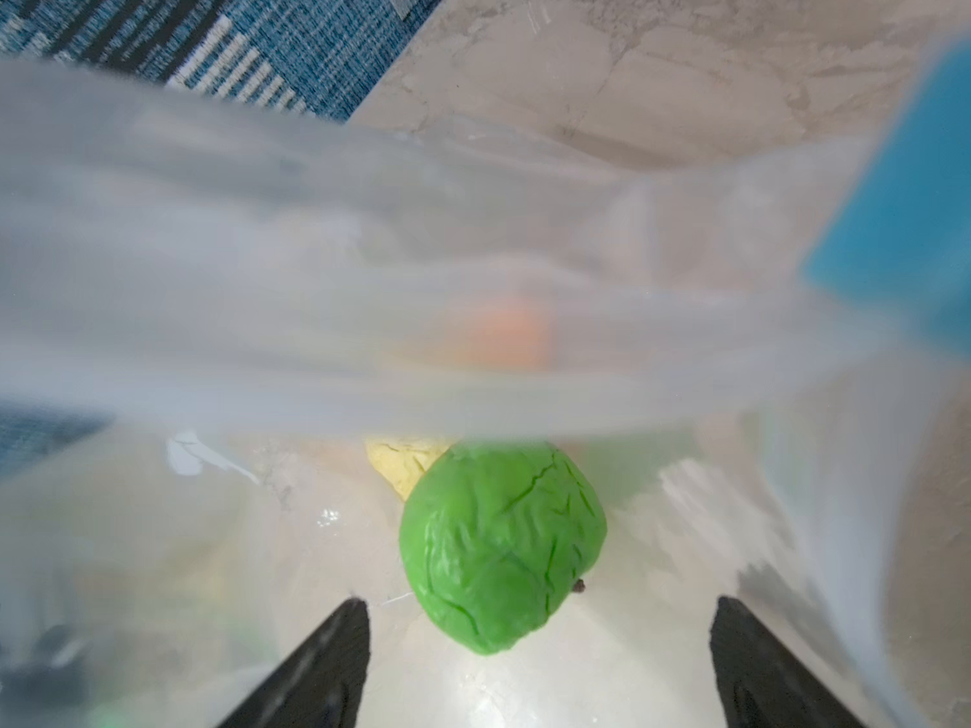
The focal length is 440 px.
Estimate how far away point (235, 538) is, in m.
0.306
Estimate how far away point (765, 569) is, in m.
0.178
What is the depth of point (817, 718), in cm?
6.3
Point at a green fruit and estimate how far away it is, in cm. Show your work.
Pixel: (501, 545)
Edges: (421, 476), (568, 595)
Apparent span = sqrt((568 - 421)^2 + (595 - 476)^2) = 189 px
Real span ≈ 5.9 cm
Distance = focal length * real span / apparent span = 440 * 5.9 / 189 = 13.7 cm
